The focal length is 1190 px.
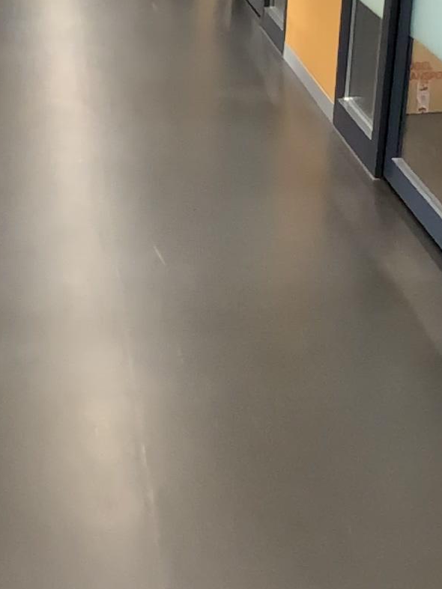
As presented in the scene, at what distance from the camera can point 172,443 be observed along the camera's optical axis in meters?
2.68

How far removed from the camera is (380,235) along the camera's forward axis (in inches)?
151

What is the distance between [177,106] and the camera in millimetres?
4964

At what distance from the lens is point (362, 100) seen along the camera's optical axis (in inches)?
187

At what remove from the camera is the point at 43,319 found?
3230 mm

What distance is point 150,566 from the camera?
7.48ft

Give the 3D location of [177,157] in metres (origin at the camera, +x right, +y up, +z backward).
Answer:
(-0.16, 0.51, -4.44)

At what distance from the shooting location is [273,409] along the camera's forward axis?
9.29 ft

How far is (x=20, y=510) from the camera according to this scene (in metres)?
2.44

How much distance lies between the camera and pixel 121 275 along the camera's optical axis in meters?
3.51

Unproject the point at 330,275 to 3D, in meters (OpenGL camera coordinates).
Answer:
(0.31, 0.06, -3.54)
